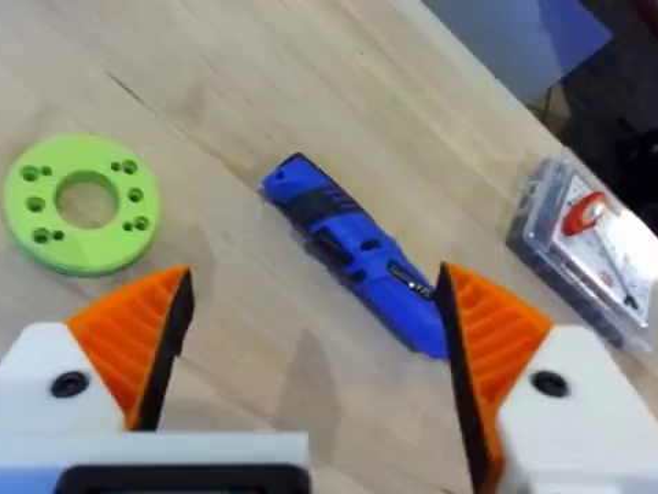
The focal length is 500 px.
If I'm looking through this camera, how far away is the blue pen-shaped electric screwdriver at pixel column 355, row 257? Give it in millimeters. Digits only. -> 371
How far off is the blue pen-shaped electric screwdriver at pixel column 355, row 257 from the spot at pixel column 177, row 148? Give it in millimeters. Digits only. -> 152
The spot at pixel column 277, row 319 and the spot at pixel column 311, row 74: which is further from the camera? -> spot at pixel column 311, row 74
